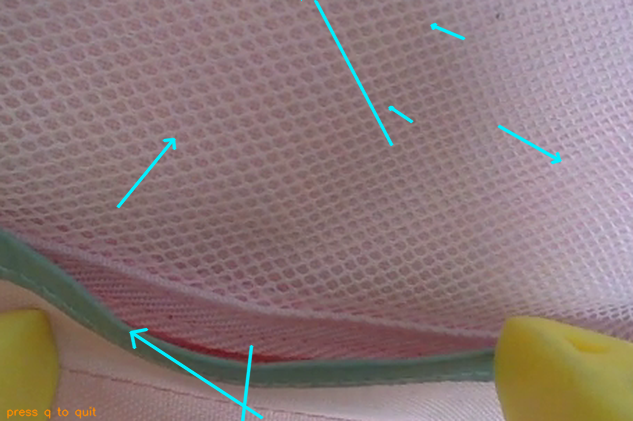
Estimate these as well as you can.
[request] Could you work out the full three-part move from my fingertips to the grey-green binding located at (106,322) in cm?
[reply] Left 2.8cm, then up 0.7cm, then back 0.3cm.
